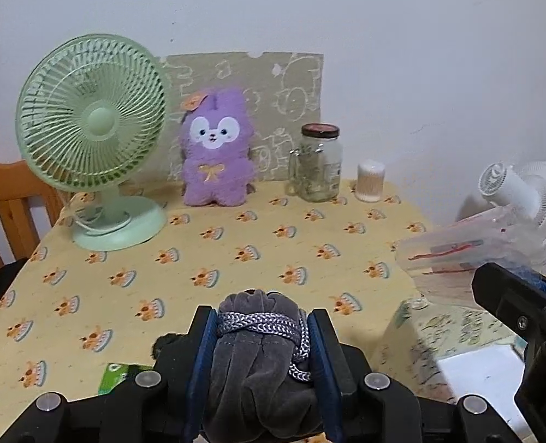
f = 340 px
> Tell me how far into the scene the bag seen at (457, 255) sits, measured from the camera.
It's about 14.0cm away.
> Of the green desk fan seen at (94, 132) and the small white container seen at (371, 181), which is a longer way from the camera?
The more distant is the small white container.
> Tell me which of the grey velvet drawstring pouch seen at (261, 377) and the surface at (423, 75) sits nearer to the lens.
I'd say the grey velvet drawstring pouch seen at (261, 377).
